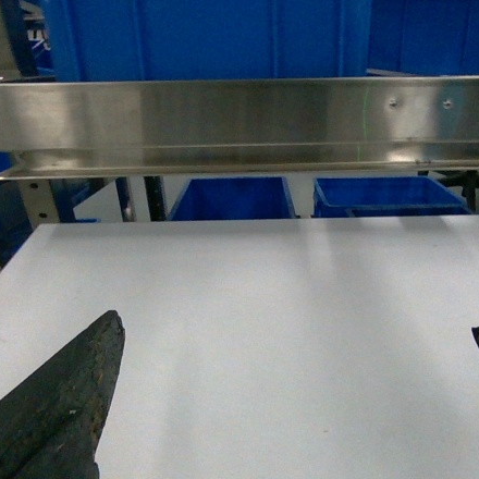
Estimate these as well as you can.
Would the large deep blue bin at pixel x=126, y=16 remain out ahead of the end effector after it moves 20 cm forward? Yes
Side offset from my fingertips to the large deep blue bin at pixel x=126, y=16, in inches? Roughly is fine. left: 6
